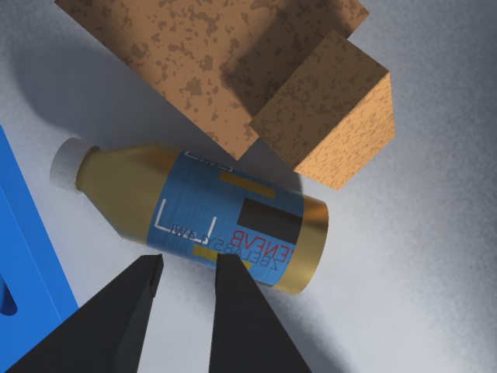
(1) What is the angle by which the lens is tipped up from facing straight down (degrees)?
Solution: approx. 18°
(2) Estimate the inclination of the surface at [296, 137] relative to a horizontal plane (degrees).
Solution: approx. 33°
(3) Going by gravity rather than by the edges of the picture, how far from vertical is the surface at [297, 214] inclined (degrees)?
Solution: approx. 36°
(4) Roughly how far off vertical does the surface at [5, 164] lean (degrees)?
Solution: approx. 0°
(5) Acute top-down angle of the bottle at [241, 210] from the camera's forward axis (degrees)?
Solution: approx. 72°
